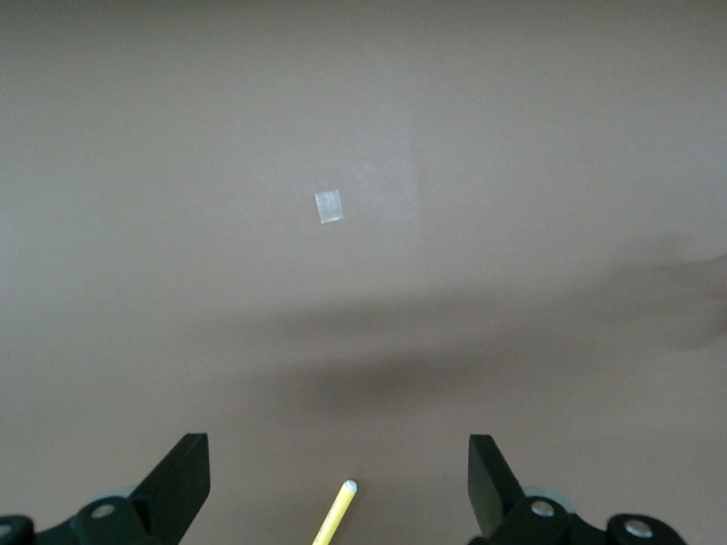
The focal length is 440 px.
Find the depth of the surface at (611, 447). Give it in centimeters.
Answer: About 47.0 cm.
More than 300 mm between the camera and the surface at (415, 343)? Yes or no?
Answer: Yes.
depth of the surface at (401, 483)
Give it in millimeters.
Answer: The depth is 475 mm.
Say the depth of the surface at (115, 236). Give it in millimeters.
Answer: Somewhere near 449 mm.
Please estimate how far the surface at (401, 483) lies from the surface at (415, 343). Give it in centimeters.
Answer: Looks like 15.6 cm.
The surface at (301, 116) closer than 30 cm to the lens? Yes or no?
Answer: No.
